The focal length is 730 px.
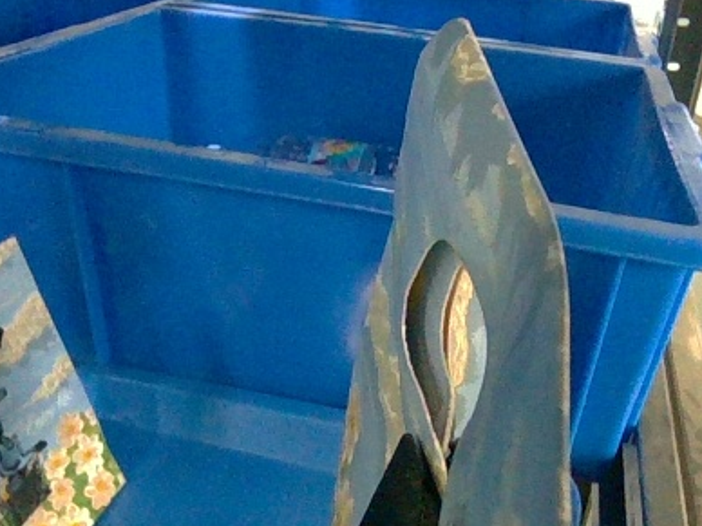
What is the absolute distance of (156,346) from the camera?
44.6 centimetres

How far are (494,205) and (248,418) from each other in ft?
1.23

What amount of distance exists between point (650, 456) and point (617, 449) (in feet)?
0.06

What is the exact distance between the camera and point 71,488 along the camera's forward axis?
0.37 metres

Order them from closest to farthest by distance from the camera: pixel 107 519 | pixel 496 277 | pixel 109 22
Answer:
pixel 496 277
pixel 107 519
pixel 109 22

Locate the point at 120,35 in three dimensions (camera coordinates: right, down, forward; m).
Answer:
(-0.196, -0.194, 0.628)

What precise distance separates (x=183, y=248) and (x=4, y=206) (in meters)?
0.11

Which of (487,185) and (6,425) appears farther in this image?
(6,425)

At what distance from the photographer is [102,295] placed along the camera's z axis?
434 mm

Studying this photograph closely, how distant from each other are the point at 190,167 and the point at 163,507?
0.19m

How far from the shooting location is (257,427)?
43.2 cm

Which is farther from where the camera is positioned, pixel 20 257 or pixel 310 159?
pixel 310 159

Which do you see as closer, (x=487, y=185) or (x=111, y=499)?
(x=487, y=185)

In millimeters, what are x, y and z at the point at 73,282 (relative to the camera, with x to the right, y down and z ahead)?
(-165, 12, 433)

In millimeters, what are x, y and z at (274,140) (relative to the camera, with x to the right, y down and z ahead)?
(-76, -122, 728)

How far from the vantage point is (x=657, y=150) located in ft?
1.46

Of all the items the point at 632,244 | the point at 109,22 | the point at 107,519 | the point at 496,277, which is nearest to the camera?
the point at 496,277

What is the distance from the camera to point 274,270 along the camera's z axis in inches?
15.38

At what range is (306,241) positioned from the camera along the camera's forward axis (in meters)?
0.38

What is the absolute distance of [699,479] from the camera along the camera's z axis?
419mm

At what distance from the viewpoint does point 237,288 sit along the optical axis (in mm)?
405

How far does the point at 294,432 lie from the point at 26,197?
20.2 centimetres

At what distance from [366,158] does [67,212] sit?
325 millimetres
